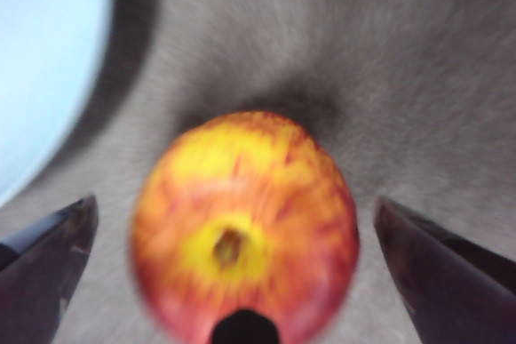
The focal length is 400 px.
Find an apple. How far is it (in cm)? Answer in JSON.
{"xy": [244, 220], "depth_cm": 10.6}
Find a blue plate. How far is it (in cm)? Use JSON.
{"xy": [11, 51], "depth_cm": 17.0}
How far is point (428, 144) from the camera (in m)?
0.170
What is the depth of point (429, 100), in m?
0.169
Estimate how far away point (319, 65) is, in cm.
16.9
